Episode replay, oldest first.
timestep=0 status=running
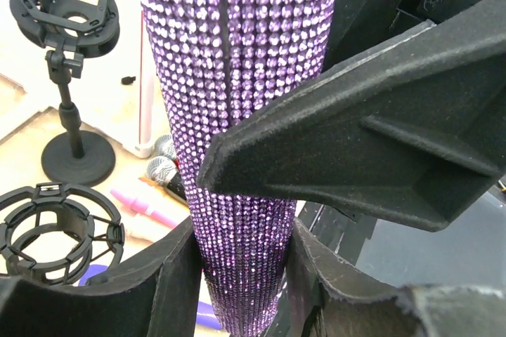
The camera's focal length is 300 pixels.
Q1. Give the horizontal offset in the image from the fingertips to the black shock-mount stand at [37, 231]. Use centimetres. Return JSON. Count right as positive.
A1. {"right_cm": -15.7}

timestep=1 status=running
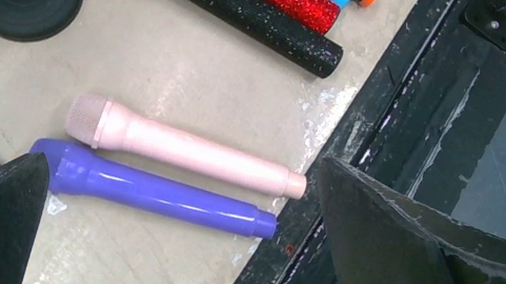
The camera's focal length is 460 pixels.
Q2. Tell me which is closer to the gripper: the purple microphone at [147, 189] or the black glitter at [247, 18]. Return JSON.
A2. {"result": "purple microphone"}

